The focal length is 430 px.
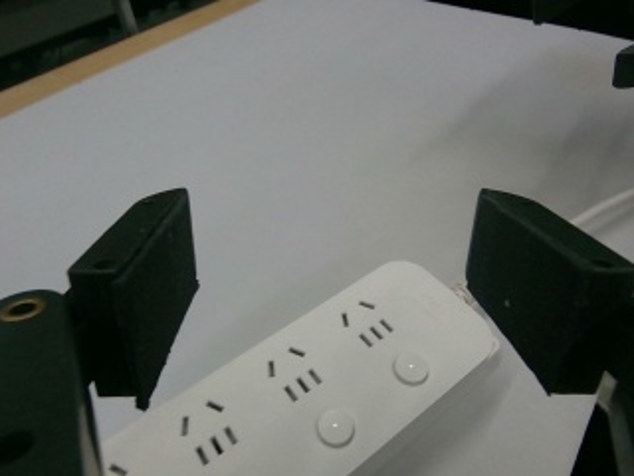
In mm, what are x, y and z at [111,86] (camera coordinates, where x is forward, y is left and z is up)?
(433, 212, 157)

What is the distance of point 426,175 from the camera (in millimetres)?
323

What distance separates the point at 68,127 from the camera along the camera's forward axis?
14.96 inches

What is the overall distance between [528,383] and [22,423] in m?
0.220

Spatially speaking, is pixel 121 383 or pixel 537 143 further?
pixel 537 143

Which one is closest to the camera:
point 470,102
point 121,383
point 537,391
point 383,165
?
point 121,383

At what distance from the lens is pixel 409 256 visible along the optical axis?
0.269 meters

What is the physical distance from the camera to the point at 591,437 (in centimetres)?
20.2

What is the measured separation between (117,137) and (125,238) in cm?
32.7

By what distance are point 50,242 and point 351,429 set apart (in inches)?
9.29

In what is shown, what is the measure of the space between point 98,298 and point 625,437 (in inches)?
3.50

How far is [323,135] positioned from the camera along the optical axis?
1.185ft

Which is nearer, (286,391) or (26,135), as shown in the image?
(286,391)

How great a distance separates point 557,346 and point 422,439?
134 millimetres

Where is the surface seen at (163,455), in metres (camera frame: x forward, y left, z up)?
(0.163, 0.060, -0.084)

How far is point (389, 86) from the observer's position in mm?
417

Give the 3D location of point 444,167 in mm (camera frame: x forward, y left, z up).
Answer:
(329, -97, 53)

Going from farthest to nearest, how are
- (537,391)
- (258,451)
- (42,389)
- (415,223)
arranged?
(415,223), (537,391), (258,451), (42,389)

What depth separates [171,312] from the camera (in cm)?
9.4

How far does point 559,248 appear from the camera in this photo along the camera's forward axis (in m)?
0.082

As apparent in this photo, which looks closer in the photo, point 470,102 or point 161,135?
point 161,135

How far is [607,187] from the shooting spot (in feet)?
1.020

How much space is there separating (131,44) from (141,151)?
234 millimetres
